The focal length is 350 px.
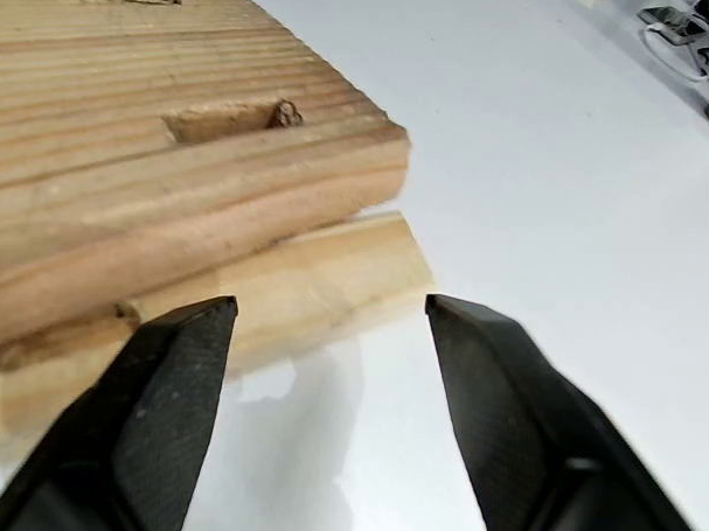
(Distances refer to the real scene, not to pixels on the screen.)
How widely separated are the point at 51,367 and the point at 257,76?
0.132 meters

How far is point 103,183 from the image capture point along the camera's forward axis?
0.102 meters

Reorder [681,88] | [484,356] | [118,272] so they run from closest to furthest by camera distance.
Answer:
[484,356] < [118,272] < [681,88]

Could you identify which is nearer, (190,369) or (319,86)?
(190,369)

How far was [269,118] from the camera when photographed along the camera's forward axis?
150 millimetres

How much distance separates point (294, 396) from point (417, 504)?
0.052 m

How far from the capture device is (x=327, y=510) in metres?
0.102

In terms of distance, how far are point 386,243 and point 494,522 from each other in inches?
3.99

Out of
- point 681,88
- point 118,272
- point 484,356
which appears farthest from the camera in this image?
point 681,88

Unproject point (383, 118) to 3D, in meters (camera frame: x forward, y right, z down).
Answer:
(0.159, 0.013, -0.064)

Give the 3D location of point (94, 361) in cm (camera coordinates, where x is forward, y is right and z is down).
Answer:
(9.6, -7.2, 2.7)

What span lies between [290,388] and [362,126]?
0.107 metres

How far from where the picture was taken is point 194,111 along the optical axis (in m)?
0.134

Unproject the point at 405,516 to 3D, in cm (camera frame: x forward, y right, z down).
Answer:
(10.8, 1.6, 7.9)

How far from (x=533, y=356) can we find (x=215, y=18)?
208 millimetres

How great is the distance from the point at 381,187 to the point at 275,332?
3.03 inches

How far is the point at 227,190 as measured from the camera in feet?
0.367

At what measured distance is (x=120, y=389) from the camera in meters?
0.057

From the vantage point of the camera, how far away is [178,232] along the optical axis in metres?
0.104

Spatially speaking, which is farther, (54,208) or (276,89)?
(276,89)

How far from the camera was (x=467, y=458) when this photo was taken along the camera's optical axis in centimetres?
7.7

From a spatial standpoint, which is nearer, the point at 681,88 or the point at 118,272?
the point at 118,272

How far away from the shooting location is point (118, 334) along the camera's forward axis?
101 mm
